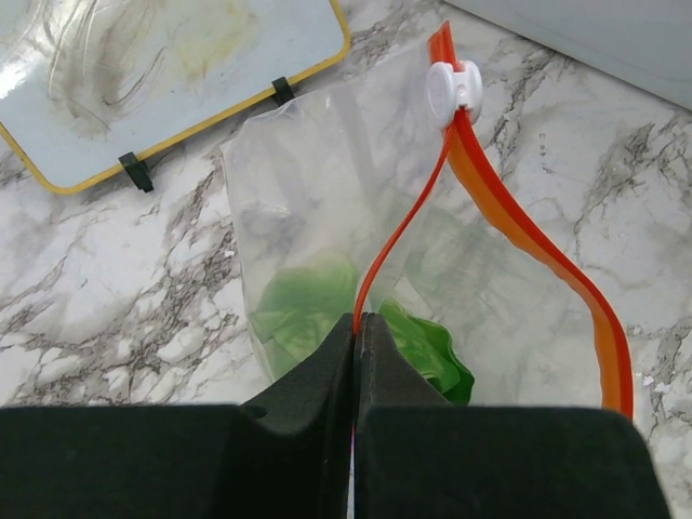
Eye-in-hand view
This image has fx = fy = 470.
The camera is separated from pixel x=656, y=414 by 31.9 centimetres.
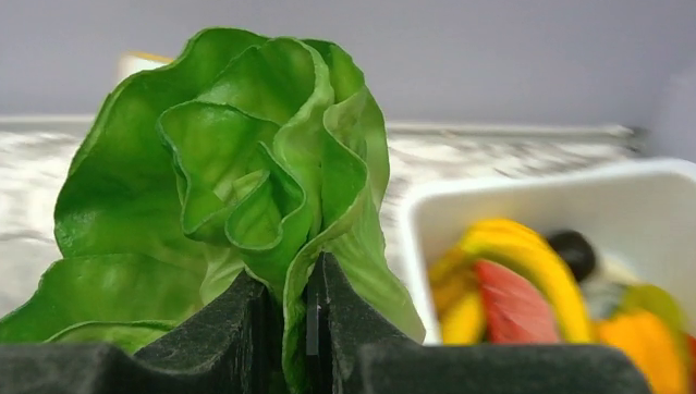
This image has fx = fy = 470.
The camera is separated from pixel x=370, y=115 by 15.1 centimetres.
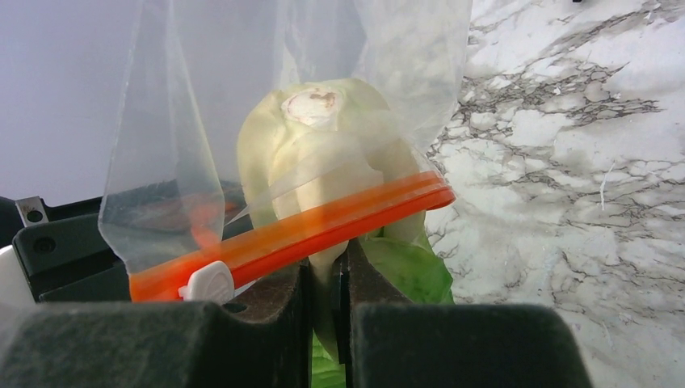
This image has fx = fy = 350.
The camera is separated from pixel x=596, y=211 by 28.2 centimetres.
